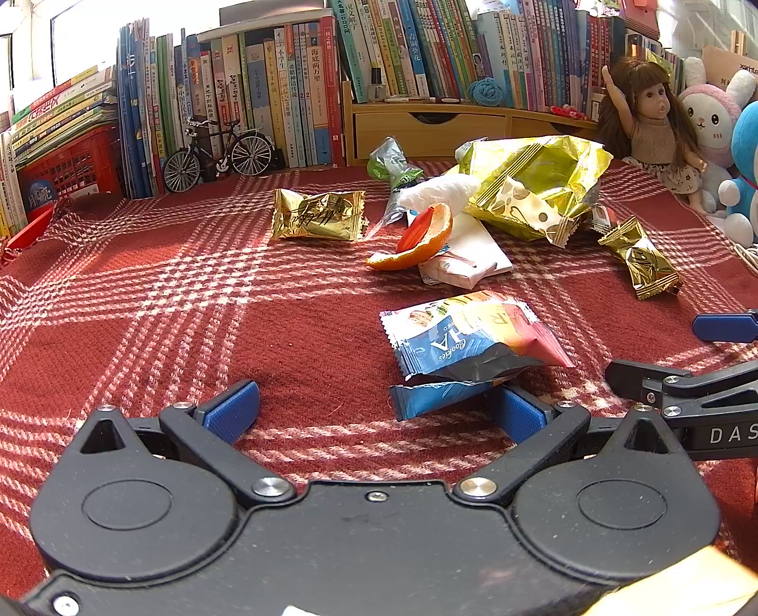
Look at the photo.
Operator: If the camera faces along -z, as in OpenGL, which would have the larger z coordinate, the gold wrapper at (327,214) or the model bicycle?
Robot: the gold wrapper
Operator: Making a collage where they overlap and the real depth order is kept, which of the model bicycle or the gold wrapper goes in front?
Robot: the gold wrapper
